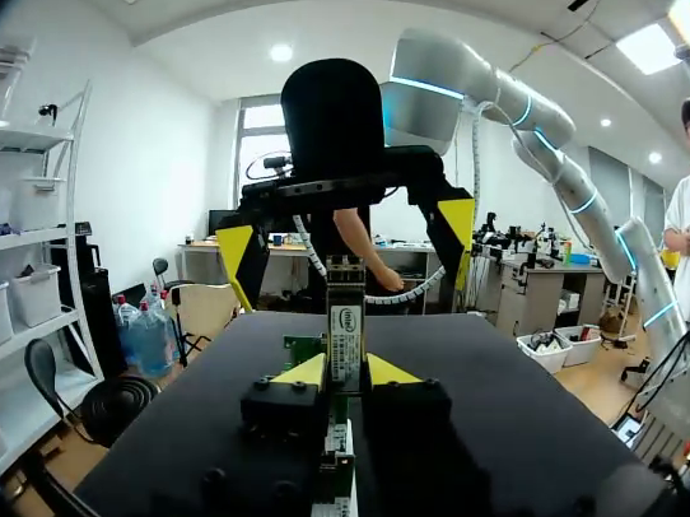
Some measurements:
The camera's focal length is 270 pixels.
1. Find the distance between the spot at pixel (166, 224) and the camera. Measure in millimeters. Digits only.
2300
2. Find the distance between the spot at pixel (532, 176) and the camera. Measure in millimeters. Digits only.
2833
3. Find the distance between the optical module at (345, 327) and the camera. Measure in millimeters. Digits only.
113
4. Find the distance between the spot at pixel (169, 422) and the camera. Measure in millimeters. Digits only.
257
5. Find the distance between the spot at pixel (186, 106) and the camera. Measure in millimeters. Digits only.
2260
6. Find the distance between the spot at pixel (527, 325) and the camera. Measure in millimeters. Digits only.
1652
